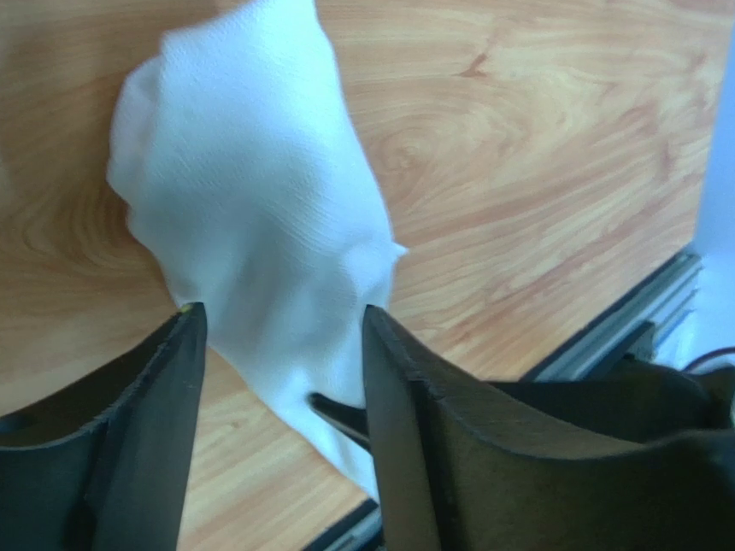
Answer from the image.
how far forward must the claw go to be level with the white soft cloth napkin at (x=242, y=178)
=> 3.2 cm.
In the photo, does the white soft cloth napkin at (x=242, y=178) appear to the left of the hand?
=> Yes.
